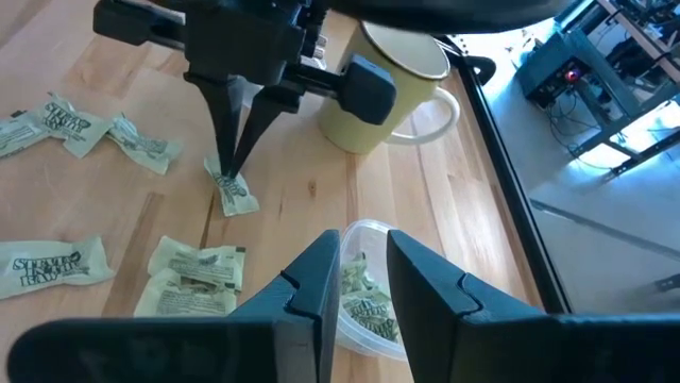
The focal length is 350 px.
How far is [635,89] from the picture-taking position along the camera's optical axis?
273.8 cm

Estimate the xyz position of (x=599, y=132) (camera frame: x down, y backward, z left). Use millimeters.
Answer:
(-473, -2869, -2191)

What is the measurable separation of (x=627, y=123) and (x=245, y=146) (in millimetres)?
3437

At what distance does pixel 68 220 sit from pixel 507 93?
3445 mm

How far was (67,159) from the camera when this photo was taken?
0.236 m

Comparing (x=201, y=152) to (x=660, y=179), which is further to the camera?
(x=660, y=179)

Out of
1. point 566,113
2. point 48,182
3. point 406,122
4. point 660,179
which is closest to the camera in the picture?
point 48,182

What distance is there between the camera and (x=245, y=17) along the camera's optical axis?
0.154 m

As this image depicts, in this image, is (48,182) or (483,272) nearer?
(48,182)

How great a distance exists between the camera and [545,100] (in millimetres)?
3177

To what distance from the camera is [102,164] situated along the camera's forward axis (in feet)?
0.806

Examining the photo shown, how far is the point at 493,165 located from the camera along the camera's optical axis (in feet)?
1.619

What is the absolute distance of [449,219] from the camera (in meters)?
0.383

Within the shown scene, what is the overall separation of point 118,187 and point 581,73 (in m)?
3.689

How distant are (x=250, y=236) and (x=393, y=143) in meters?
0.186

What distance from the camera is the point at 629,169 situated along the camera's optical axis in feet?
10.749

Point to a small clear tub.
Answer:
[367,231]

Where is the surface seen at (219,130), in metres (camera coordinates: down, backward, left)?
(-0.041, -0.240, 0.082)
